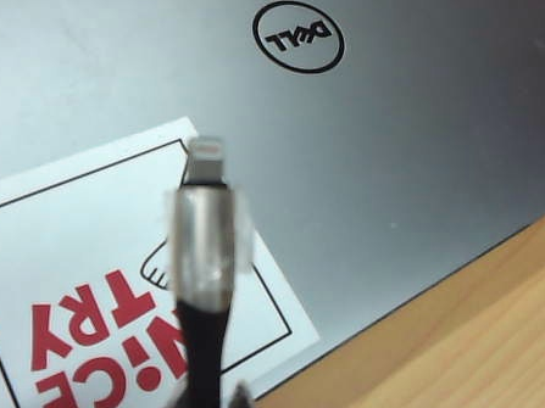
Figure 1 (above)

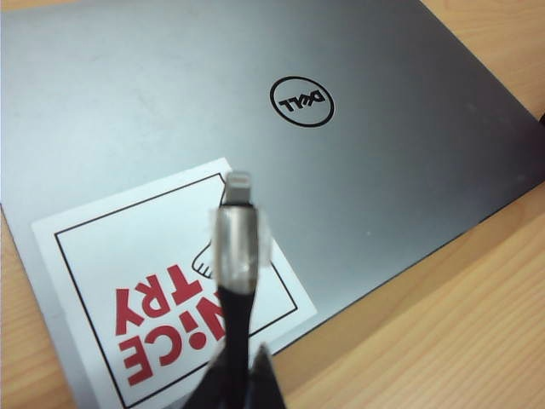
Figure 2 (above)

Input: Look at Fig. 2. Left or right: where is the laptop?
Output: right
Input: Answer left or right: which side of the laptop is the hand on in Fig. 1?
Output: left
